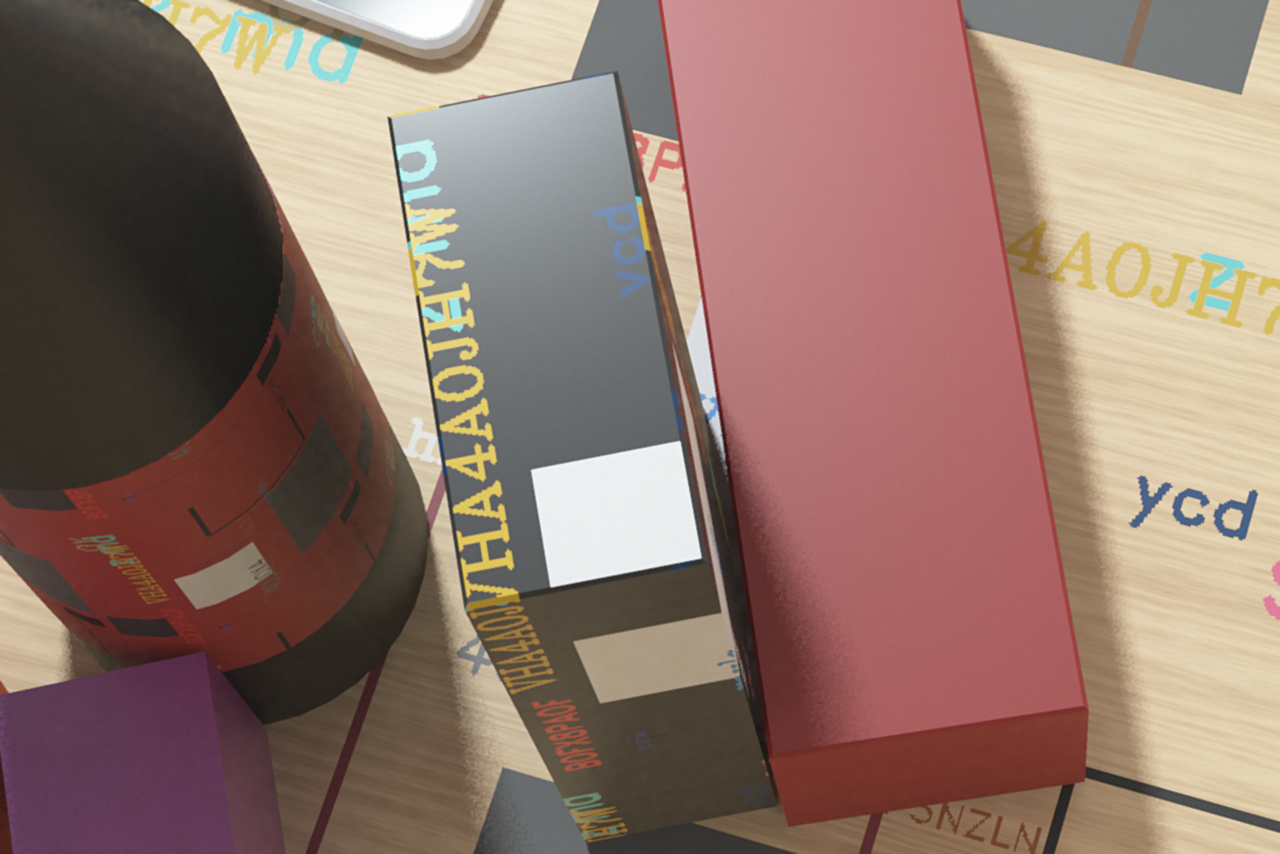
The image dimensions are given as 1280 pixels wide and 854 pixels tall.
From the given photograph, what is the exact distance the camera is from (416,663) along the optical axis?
0.72m

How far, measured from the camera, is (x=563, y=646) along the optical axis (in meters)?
0.58

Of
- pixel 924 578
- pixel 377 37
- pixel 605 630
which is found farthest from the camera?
pixel 377 37

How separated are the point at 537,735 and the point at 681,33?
153 millimetres

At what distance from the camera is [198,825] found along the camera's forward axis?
65.3 cm

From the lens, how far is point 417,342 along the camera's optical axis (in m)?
0.74

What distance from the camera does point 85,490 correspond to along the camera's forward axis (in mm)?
579

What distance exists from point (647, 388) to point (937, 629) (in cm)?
11.5

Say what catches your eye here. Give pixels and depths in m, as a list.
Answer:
- box (579, 455): 0.558 m

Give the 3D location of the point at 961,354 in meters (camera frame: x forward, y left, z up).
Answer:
(0.671, -0.061, 0.014)

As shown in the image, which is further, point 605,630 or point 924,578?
point 924,578

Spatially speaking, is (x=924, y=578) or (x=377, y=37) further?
(x=377, y=37)

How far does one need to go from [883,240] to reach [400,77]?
0.14m

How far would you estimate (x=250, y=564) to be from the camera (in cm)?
63.6

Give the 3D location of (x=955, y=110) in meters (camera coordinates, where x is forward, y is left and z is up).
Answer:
(0.688, -0.061, 0.061)

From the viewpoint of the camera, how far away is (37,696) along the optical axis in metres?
0.67

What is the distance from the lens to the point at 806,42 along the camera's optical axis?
696 millimetres

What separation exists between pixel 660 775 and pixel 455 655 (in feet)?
0.23
